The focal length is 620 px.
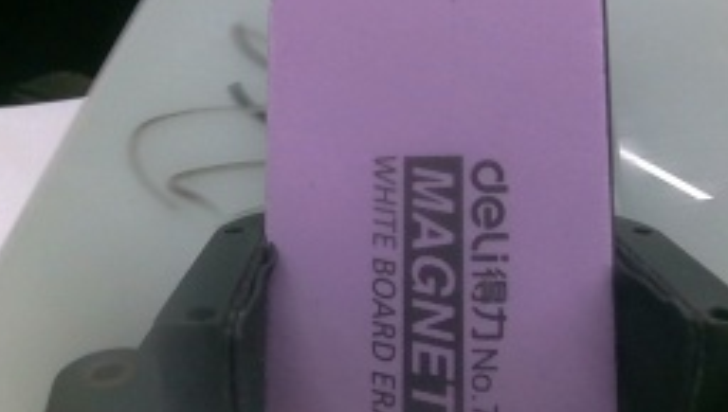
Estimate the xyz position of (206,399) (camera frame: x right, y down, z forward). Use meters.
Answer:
(-0.018, 0.022, 0.070)

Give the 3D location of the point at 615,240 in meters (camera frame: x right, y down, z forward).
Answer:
(0.035, 0.005, 0.085)

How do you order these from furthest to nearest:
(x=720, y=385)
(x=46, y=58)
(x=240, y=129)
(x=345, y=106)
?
(x=46, y=58) → (x=240, y=129) → (x=345, y=106) → (x=720, y=385)

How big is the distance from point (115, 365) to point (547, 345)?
52 millimetres

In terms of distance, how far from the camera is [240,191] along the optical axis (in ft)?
0.473

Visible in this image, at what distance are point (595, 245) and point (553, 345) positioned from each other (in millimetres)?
14

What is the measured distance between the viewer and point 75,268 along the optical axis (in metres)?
0.161

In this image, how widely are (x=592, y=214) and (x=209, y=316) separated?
4.9cm

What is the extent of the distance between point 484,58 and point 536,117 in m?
0.011

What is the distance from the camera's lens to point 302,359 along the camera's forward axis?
0.084 m

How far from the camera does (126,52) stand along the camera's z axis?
161mm

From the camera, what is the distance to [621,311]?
7.9 centimetres

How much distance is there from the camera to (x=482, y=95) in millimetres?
84

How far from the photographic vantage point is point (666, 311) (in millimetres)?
70

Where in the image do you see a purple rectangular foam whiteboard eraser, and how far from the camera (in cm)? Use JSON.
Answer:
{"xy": [433, 234], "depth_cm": 8.2}

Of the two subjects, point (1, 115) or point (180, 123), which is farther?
point (1, 115)

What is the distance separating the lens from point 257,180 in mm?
143
